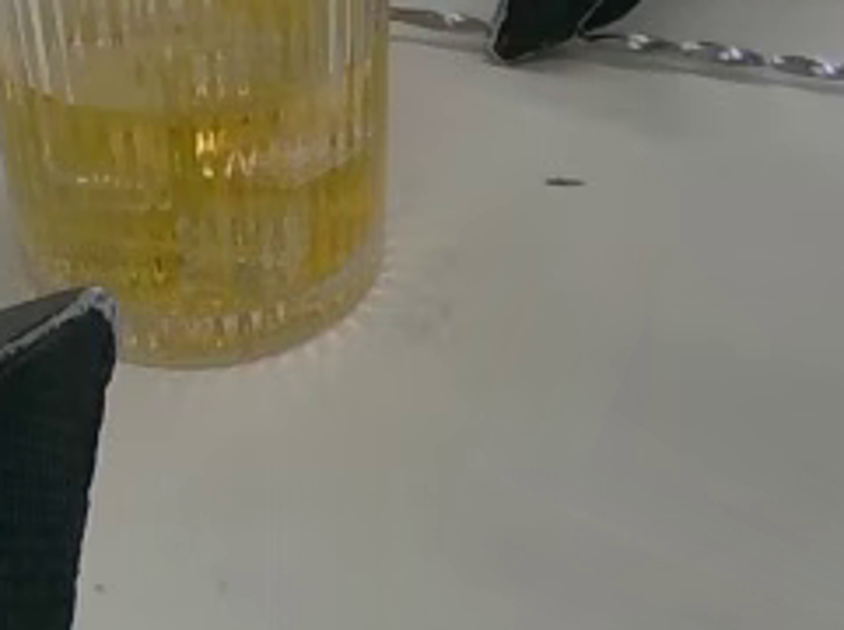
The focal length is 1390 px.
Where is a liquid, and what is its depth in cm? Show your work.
Location: (194, 169)
Endpoints: (5, 154), (383, 154)
Span in the image = 383 - 5 = 378 px
Actual span ≈ 6.4 cm
Depth = focal length · actual span / span in the image = 1390 · 6.4 / 378 = 23.5 cm
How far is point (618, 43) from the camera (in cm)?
33.3
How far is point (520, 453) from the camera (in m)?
0.230
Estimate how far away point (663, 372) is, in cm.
24.7
